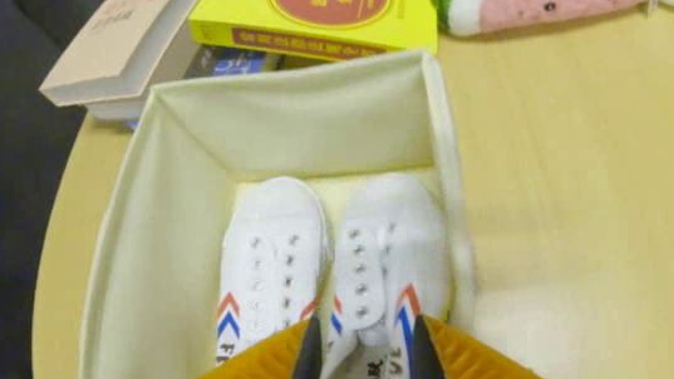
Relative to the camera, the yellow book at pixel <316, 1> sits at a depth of 14.9 inches.
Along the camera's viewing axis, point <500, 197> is 12.3 inches out.
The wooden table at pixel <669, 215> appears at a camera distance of 10.1 inches.
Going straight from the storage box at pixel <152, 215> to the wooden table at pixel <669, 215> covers 15.7 inches.
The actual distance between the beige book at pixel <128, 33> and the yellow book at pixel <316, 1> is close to 8.1 inches.
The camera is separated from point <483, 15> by 14.4 inches.
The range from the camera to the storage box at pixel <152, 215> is 9.8 inches.
